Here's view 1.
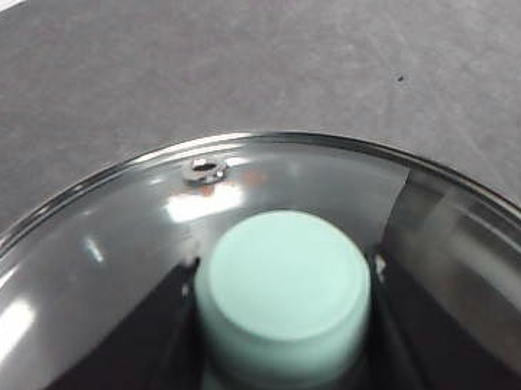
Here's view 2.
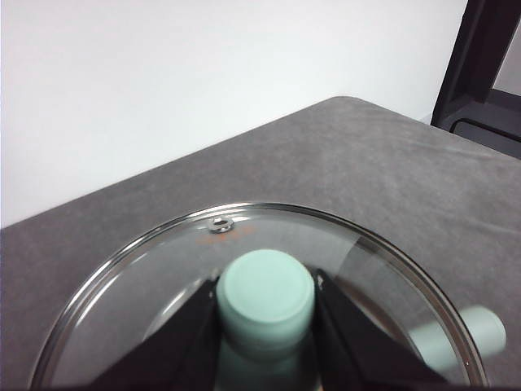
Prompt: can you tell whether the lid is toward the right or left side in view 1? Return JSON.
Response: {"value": "right"}

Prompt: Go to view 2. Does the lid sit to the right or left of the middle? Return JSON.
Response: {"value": "left"}

